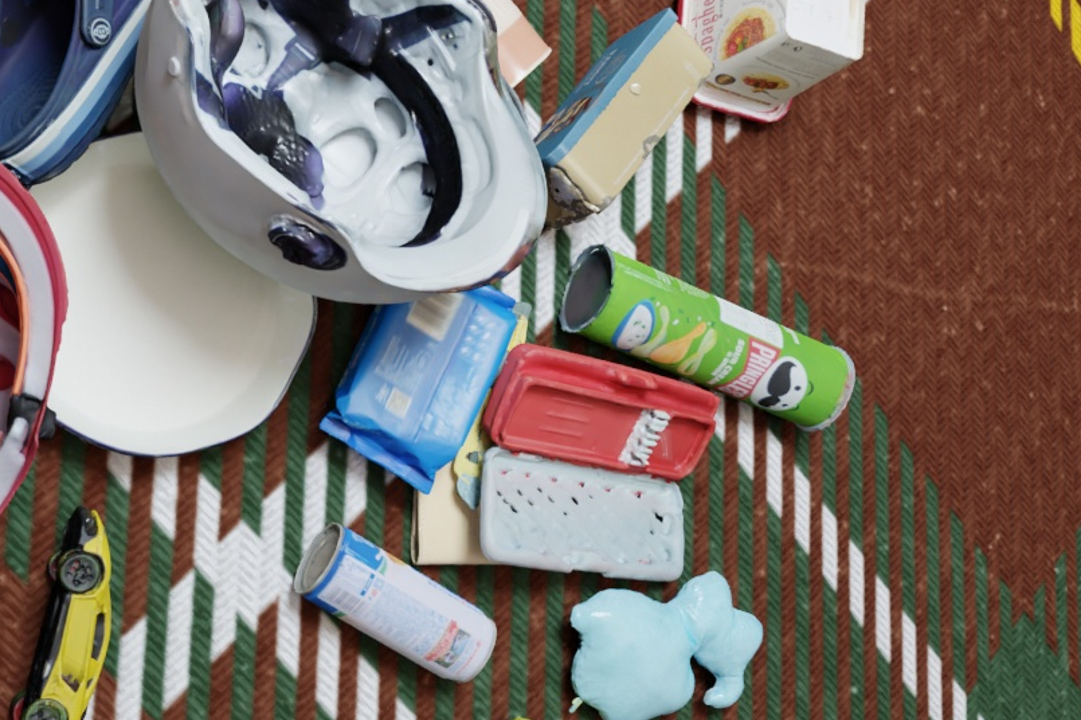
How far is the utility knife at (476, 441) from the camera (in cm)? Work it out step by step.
Edge pixels: (522, 303), (461, 501)
Physical span parallel to the image plane ≈ 14.8 cm
Span in pixels = √((522 - 461)² + (501 - 303)²) = 207 px
Focal length ≈ 1230 px
Depth = focal length × physical span / span in pixels = 1230 × 14.8 / 207 = 87.9 cm
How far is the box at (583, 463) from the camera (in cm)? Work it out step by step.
Edge pixels: (483, 413), (698, 461)
Physical span parallel to the image plane ≈ 15.9 cm
Span in pixels = √((698 - 483)² + (461 - 413)²) = 220 px
Depth = focal length × physical span / span in pixels = 1230 × 15.9 / 220 = 88.9 cm
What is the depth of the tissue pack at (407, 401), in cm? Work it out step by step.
Edge pixels: (493, 287), (398, 477)
Physical span parallel to the image plane ≈ 14.6 cm
Span in pixels = √((493 - 398)² + (477 - 287)²) = 212 px
Depth = focal length × physical span / span in pixels = 1230 × 14.6 / 212 = 84.7 cm
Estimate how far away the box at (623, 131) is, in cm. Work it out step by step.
Edge pixels: (696, 42), (545, 227)
Physical span parallel to the image plane ≈ 17.8 cm
Span in pixels = √((696 - 545)² + (227 - 42)²) = 239 px
Depth = focal length × physical span / span in pixels = 1230 × 17.8 / 239 = 91.6 cm
